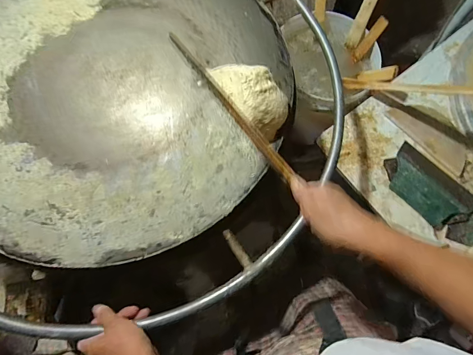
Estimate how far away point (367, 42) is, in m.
0.86
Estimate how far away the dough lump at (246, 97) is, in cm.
54.2
